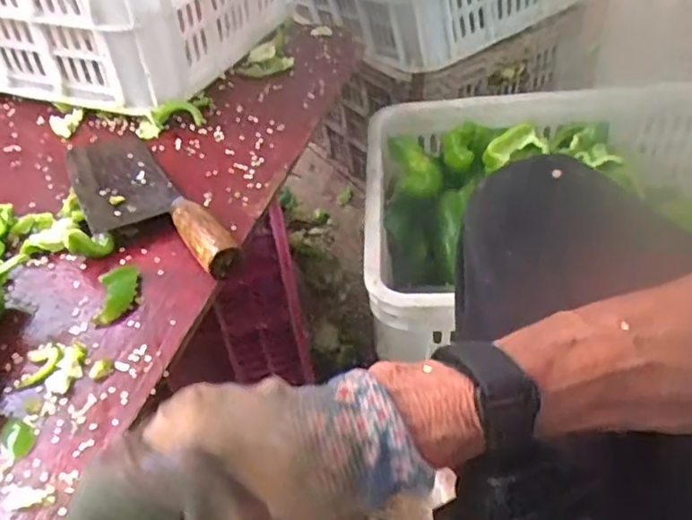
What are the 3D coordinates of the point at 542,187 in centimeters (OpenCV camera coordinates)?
(12.5, -4.6, 40.0)

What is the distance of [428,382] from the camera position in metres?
0.27

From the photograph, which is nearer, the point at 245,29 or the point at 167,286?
the point at 167,286

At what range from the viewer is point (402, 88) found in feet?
2.77

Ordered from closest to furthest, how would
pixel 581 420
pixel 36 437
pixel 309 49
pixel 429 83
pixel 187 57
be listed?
pixel 581 420, pixel 36 437, pixel 187 57, pixel 309 49, pixel 429 83

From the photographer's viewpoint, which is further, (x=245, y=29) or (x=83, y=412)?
(x=245, y=29)

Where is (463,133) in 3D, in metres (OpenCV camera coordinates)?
(0.137, -0.148, 0.737)

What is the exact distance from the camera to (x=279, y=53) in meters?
0.73

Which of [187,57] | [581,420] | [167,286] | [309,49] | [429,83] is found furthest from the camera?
[429,83]

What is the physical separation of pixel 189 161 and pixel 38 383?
25.7cm

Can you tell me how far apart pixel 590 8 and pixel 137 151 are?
705 mm

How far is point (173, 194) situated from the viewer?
1.810ft

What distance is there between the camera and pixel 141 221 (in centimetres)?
52.9

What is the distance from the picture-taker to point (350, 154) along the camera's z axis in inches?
42.06

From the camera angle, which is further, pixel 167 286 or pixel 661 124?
pixel 661 124

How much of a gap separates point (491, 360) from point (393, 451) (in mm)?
59

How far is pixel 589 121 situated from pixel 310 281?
0.44 m

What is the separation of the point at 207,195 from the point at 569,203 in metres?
0.31

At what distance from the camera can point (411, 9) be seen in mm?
723

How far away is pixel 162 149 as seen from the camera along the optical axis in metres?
0.62

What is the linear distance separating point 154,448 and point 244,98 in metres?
0.51

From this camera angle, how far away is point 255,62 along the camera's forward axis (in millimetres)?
726

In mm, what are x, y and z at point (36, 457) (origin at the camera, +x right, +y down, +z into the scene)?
(-191, 122, 390)
